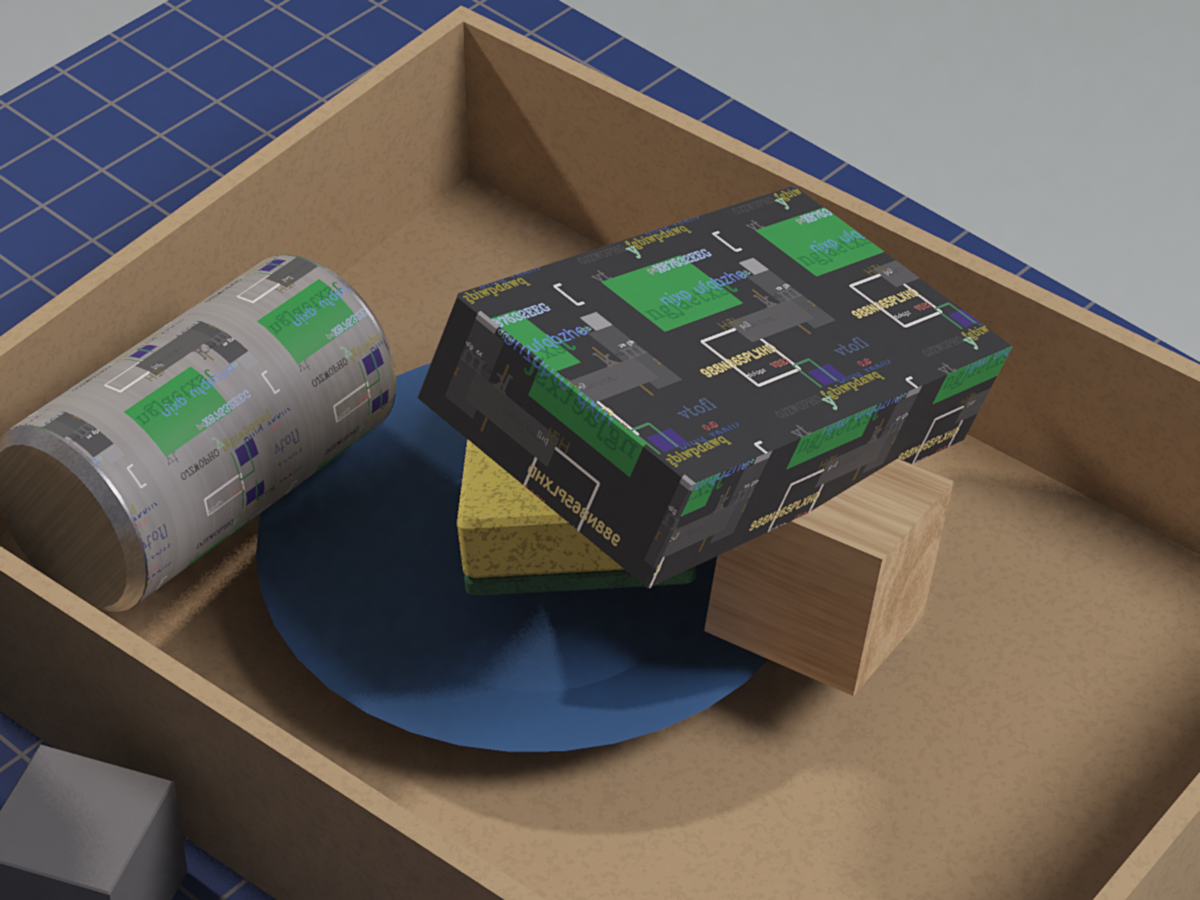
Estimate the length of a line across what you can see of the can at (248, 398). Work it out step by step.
Physical size ≈ 13.3 cm
Endpoints: (22, 550), (374, 315)
Apparent size = √((374 − 22)² + (550 − 315)²) = 423 px
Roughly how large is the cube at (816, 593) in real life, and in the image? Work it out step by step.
Physical size ≈ 6.3 cm
Endpoints: (785, 665), (867, 477)
Apparent size = √((867 − 785)² + (665 − 477)²) = 205 px
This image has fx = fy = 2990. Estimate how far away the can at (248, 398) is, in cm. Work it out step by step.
Distance from the camera = focal length × physical size ÷ apparent size = 2990 × 13.3 ÷ 423 = 94.0 cm
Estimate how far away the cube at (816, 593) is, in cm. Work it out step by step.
Distance from the camera = focal length × physical size ÷ apparent size = 2990 × 6.3 ÷ 205 = 91.9 cm
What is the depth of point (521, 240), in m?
1.11
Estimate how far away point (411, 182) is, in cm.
110.4
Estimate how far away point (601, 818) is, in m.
0.91
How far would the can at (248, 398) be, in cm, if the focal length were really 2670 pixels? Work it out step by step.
Distance from the camera = focal length × physical size ÷ apparent size = 2670 × 13.3 ÷ 423 = 84.0 cm
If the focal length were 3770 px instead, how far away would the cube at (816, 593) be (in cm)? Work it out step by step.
Distance from the camera = focal length × physical size ÷ apparent size = 3770 × 6.3 ÷ 205 = 115.9 cm
